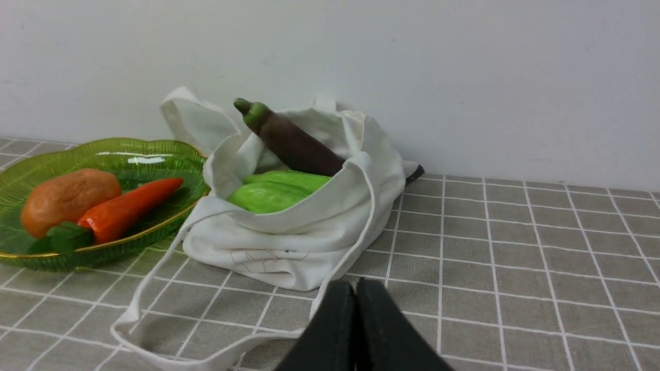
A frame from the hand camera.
I'd like to know the distance between the bag located at x=289, y=241 and the point at x=171, y=187. Answer in inches. Answer in JSON.
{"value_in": 7.1}
How far away from the viewer does the point at x=161, y=78 sit? Answer in inches. Answer in JSON.
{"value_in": 23.2}
If I'm looking through this camera, how far away is the point at x=246, y=252? Answer in inches. Answer in JSON.
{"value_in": 16.2}
Would the point at x=228, y=251 be farther from the viewpoint than the point at x=171, y=187? Answer in JSON.
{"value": false}
Which is at less depth: the point at x=383, y=127 or the bag located at x=289, y=241? Answer in JSON.
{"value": "bag located at x=289, y=241"}
Tell me the distance from the viewpoint to the point at x=637, y=277. Answer in inches. Answer in JSON.
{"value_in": 16.7}
The point at x=384, y=182: more than 7.9 inches from the lens or not? Answer in JSON.
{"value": true}
